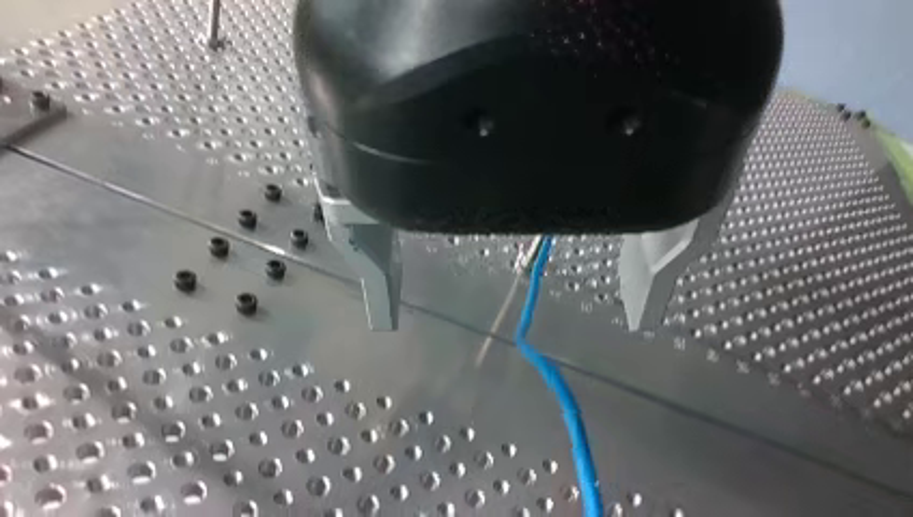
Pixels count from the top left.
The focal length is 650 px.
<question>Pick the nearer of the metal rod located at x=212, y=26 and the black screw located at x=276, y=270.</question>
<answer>black screw</answer>
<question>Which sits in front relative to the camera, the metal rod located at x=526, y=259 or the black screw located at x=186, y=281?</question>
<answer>black screw</answer>
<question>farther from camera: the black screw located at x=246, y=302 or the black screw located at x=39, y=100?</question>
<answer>black screw located at x=39, y=100</answer>
